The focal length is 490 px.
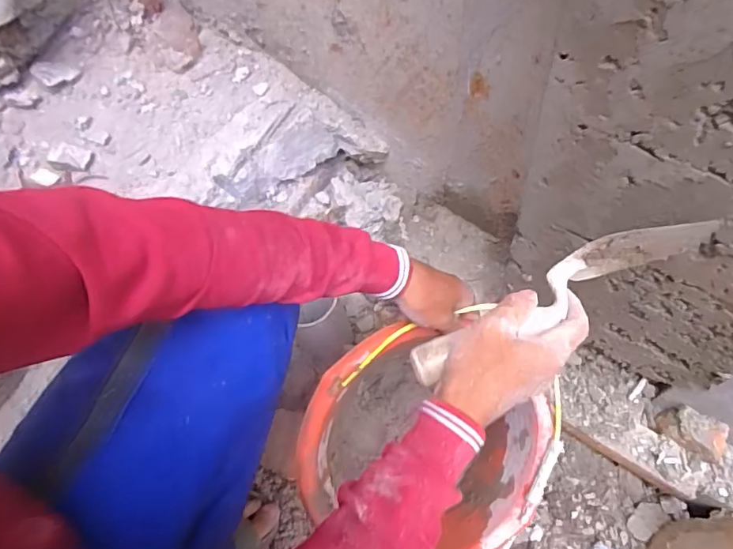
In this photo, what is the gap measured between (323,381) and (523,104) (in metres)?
0.405

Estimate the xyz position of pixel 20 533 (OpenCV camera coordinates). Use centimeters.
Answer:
(-20.5, 15.6, 31.2)

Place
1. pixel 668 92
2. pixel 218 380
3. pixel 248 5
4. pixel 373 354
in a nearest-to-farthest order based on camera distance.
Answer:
1. pixel 668 92
2. pixel 218 380
3. pixel 373 354
4. pixel 248 5

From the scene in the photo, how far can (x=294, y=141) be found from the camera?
0.850 meters

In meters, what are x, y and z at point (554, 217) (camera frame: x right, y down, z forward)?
(0.204, -0.061, 0.517)

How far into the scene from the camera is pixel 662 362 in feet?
1.958

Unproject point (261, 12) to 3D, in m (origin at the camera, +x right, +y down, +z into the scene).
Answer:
(-0.151, -0.390, 0.797)

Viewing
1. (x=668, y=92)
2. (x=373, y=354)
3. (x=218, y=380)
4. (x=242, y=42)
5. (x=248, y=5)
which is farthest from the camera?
(x=242, y=42)

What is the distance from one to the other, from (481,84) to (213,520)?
580mm

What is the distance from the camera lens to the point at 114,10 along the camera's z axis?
36.39 inches

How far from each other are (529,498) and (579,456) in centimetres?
24.3

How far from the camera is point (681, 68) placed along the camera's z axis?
31.8 centimetres

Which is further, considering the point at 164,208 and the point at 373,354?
the point at 373,354

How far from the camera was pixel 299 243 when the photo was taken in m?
0.422

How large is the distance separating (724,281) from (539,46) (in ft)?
0.995

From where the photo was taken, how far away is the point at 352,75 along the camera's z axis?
775 mm

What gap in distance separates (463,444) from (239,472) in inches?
10.96

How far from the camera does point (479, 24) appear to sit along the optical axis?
551 millimetres

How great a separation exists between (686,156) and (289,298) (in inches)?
13.44

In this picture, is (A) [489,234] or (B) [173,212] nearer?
(B) [173,212]

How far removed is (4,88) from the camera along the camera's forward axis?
84.8 centimetres

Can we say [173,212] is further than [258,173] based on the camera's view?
No

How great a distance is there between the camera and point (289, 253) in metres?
0.415
